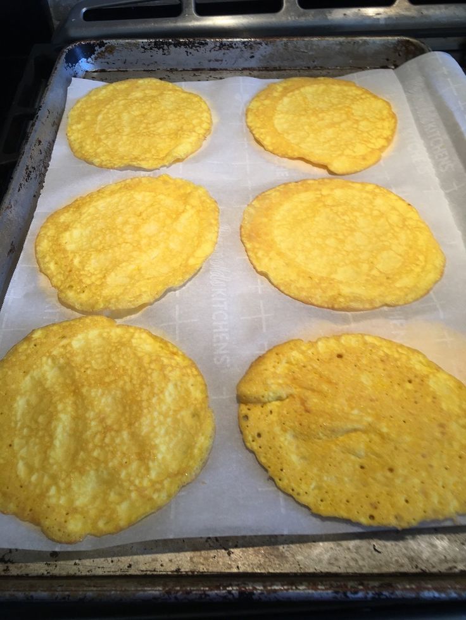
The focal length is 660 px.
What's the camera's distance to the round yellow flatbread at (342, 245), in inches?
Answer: Close to 19.0 inches.
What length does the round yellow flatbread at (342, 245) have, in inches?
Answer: 5.9 inches.
